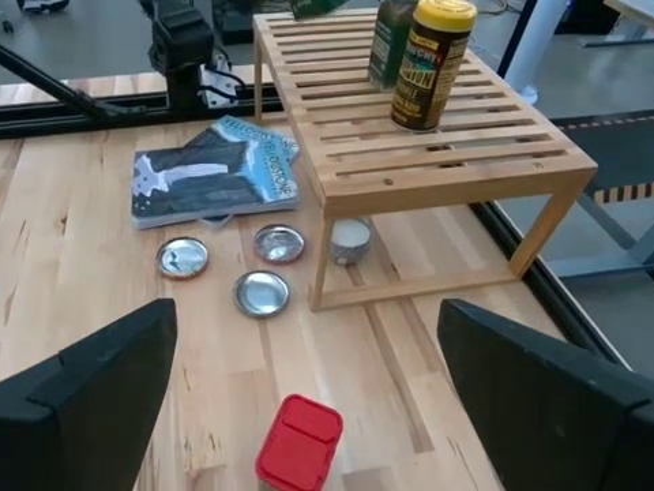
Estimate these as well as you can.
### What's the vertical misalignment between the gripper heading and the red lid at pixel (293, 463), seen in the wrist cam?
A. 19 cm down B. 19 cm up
A

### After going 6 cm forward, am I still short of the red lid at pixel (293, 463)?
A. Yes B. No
A

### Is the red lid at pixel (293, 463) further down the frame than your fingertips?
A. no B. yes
B

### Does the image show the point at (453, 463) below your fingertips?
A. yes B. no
A

